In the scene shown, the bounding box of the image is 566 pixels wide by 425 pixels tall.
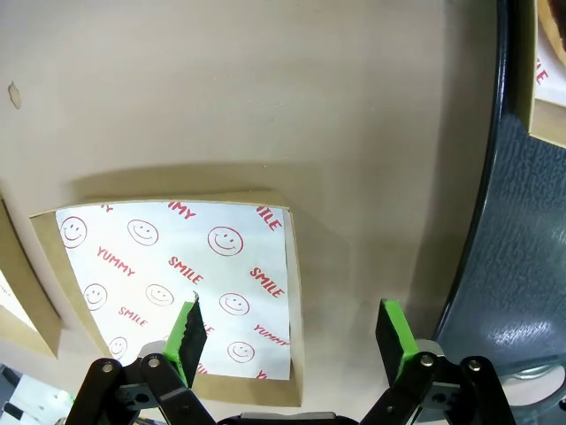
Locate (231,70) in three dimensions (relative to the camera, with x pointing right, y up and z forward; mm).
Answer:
(-21, 57, 112)

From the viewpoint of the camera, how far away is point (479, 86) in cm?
10.3

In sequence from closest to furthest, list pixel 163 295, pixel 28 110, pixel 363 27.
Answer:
1. pixel 363 27
2. pixel 28 110
3. pixel 163 295

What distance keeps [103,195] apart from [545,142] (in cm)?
21.6

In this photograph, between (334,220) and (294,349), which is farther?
(294,349)

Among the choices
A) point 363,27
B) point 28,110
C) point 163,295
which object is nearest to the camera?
point 363,27

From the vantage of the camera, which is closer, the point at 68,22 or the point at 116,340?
the point at 68,22

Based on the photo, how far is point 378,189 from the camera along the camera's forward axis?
133 mm

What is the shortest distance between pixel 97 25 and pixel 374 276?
0.581ft

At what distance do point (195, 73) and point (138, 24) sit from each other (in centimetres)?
3.4

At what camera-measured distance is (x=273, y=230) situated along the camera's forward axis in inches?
5.67

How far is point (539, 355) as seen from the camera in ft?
0.617

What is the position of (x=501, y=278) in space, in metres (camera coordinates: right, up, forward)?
(0.119, -0.032, 0.148)

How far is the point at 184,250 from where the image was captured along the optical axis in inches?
6.22

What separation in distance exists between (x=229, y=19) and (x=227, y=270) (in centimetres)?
11.8

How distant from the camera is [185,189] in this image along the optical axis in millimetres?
141

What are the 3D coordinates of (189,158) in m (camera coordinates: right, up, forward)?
(-0.042, 0.027, 0.133)

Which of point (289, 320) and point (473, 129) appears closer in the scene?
point (473, 129)

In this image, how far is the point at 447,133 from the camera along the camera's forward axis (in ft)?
0.381

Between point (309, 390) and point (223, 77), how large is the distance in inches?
8.55

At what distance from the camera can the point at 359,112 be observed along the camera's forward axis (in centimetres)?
11.7

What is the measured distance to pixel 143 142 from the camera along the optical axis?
13.1 cm

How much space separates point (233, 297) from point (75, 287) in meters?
0.093
